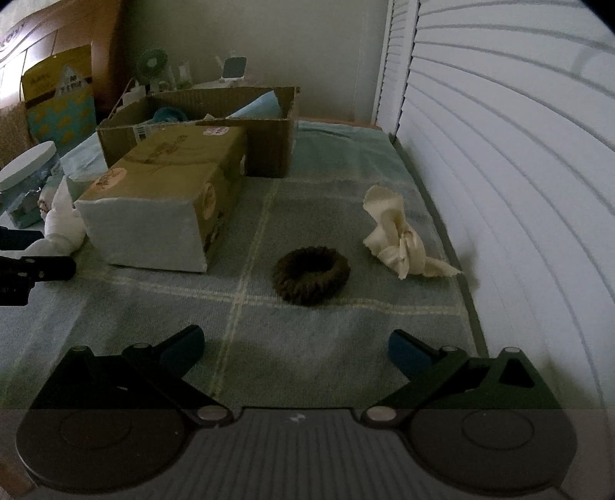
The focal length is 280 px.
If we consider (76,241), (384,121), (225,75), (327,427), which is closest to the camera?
(327,427)

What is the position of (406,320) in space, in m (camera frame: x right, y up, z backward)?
(0.065, -0.035, -0.164)

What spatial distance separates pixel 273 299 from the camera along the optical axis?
0.17m

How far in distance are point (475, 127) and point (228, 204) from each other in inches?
8.56

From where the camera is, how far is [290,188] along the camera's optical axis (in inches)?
10.23

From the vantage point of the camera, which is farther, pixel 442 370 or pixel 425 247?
pixel 425 247

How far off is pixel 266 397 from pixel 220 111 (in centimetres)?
36.1

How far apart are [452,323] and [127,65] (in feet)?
3.73

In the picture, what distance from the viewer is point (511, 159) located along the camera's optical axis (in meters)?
0.14

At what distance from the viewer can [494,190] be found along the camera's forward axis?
0.552ft

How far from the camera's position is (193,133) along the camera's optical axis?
0.21m

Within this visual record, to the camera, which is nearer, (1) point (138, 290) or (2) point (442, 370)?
(2) point (442, 370)

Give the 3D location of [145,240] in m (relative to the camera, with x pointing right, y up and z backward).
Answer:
(-0.098, 0.015, -0.164)

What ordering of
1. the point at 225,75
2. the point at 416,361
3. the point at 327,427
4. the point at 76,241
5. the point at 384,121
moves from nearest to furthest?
1. the point at 327,427
2. the point at 416,361
3. the point at 76,241
4. the point at 225,75
5. the point at 384,121

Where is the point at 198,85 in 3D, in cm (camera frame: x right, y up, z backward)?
(-33.2, 58.2, -76.5)

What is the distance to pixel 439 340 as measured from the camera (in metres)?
0.15

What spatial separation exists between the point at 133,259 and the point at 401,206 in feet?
0.60

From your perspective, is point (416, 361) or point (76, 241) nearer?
point (416, 361)

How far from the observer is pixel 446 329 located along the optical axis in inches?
6.32

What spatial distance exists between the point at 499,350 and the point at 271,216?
0.20m

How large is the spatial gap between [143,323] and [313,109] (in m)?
0.93

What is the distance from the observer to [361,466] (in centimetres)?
3.8

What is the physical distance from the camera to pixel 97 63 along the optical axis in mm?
558
